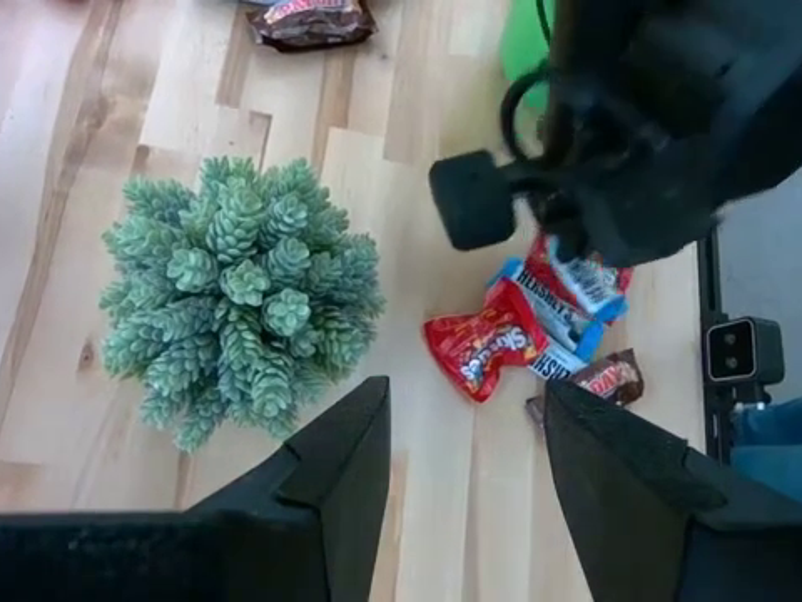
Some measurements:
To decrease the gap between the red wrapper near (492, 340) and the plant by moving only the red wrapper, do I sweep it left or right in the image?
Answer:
Left
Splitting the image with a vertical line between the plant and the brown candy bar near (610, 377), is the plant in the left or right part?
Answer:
Left
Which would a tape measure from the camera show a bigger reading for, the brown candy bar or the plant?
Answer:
The brown candy bar
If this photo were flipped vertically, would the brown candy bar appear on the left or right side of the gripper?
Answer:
Right
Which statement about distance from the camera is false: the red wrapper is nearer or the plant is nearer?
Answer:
The red wrapper is nearer
